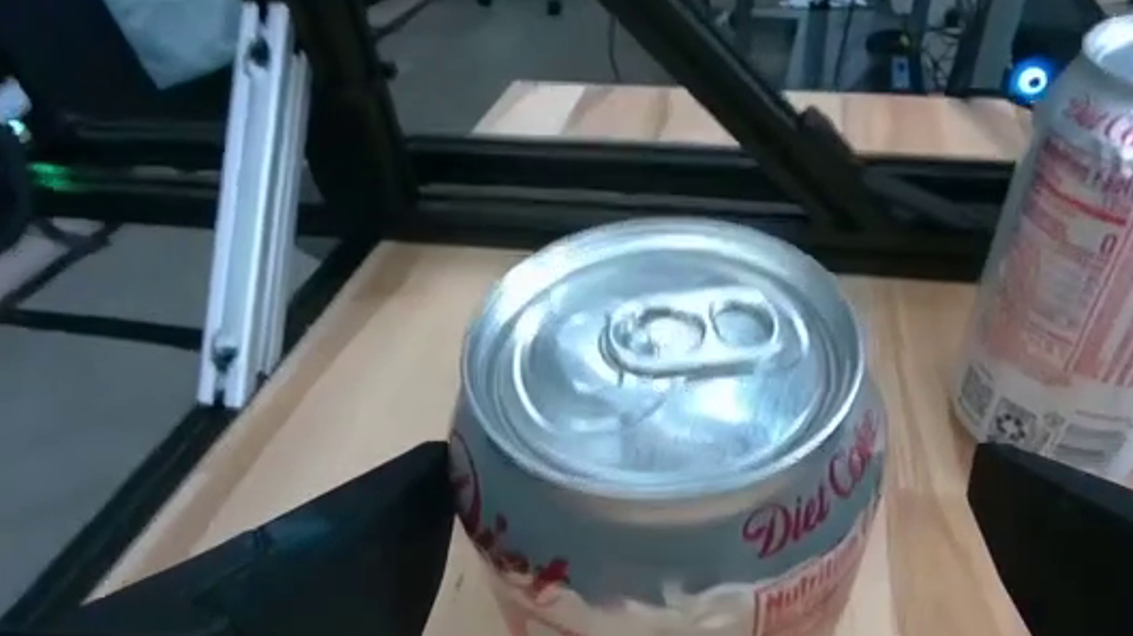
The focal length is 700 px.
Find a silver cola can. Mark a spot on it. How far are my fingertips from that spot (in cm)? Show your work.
Where the fingertips would meet: pixel (733, 479), depth ≈ 10.9 cm
Silver cola can: pixel (667, 437), depth ≈ 8.4 cm
Ahead = object depth - fingertip depth = 8.4 - 10.9 = -2.5 cm
Right of the fingertips ≈ -1.0 cm
Down from the fingertips ≈ -0.9 cm
Distance = sqrt(ahead^2 + right^2 + down^2) = sqrt((-2.5)^2 + (-1.0)^2 + (-0.9)^2) = 2.8 cm
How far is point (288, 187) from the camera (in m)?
0.274
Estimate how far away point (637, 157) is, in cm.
34.4
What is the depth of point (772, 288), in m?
0.101
